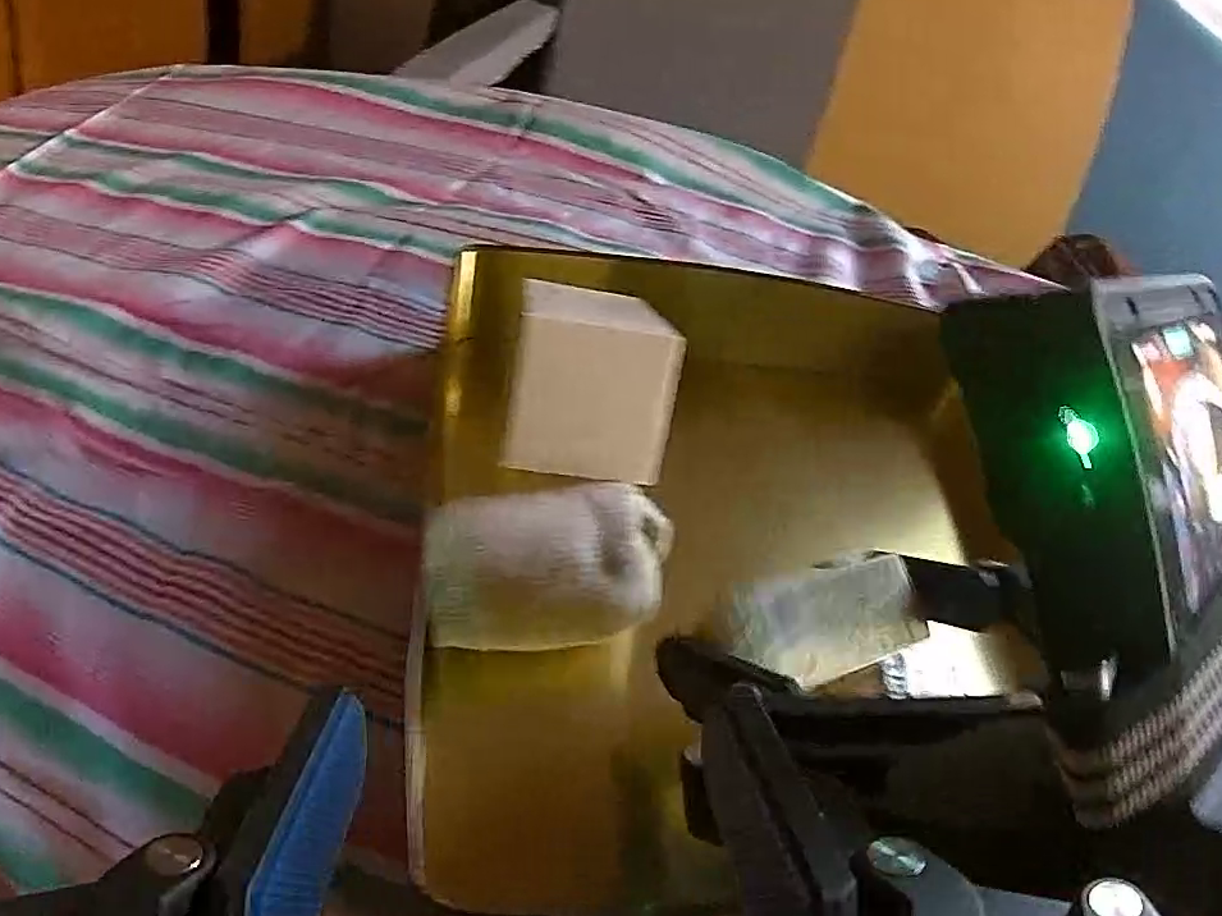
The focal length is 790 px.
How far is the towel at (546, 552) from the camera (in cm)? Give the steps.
Physical span ≈ 4.9 cm
Opposite edges: (539, 490), (558, 650)
Span in pixels = √((558 − 539)² + (650 − 490)²) = 161 px
Depth = focal length × physical span ÷ span in pixels = 790 × 4.9 ÷ 161 = 24.0 cm
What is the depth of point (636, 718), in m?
0.24
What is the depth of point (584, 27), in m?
0.92
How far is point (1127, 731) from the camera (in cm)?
8.6
